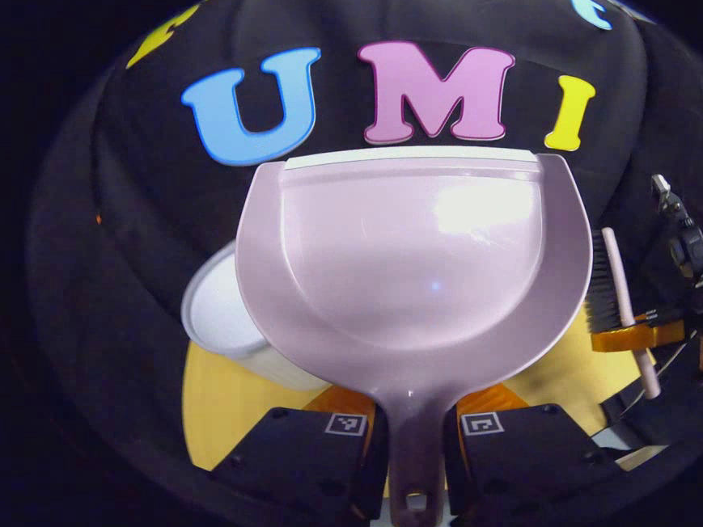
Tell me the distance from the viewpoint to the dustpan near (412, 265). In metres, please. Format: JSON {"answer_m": 0.144}
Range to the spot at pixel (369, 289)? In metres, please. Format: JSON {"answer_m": 0.149}
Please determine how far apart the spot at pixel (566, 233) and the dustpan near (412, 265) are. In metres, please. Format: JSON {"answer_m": 0.095}
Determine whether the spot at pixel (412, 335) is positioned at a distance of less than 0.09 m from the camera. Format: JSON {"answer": false}
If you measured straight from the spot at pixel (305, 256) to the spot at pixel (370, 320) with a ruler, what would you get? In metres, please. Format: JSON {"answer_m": 0.059}
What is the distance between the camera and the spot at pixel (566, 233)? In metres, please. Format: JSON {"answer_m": 0.108}
